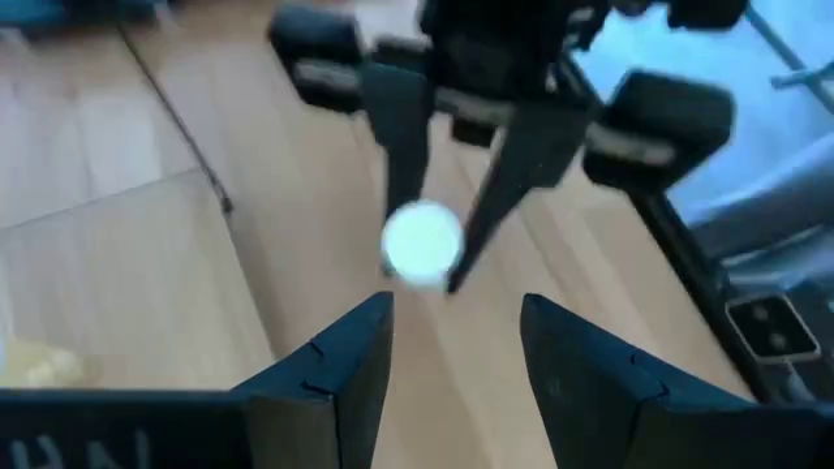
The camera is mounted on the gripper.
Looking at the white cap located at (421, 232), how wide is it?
28 mm

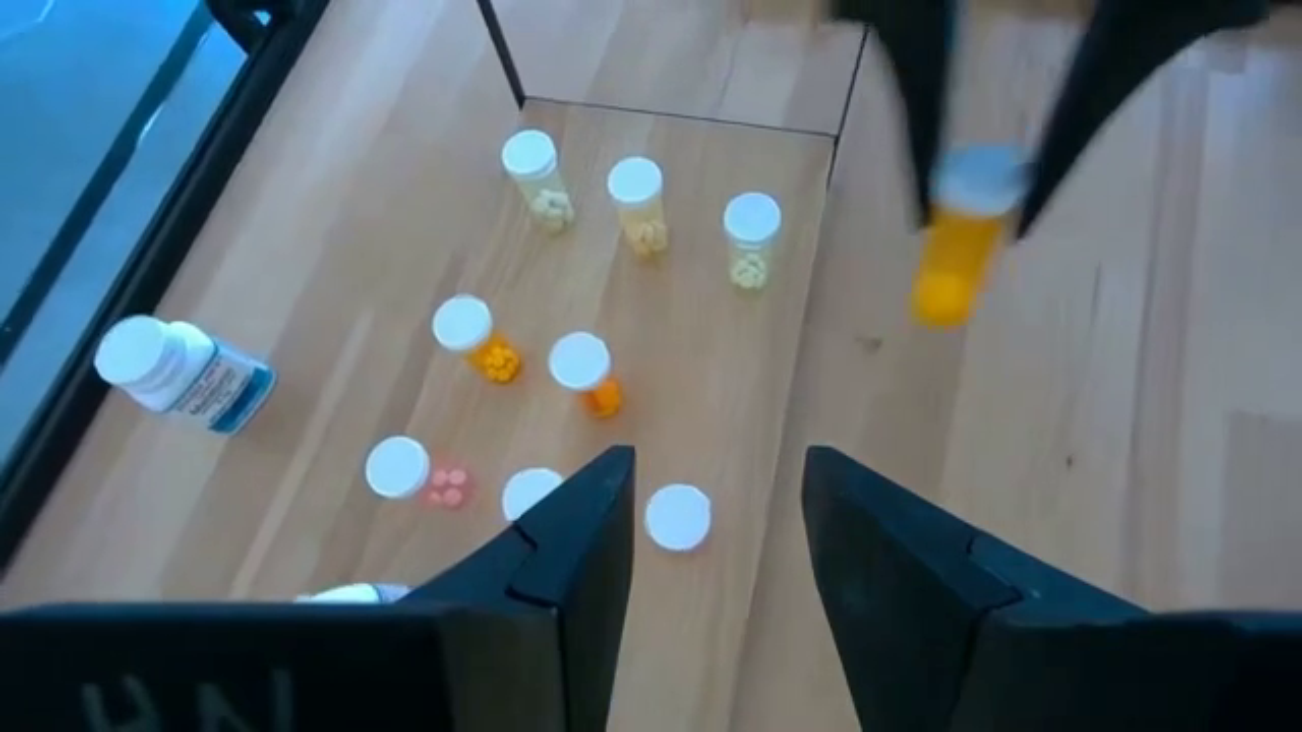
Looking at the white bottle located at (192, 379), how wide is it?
49 mm

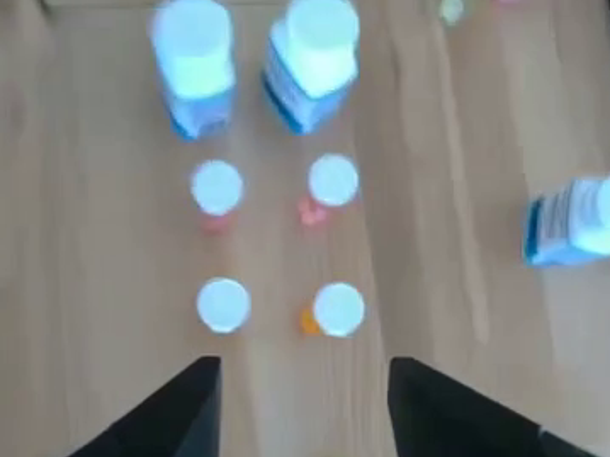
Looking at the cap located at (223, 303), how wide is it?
26 mm

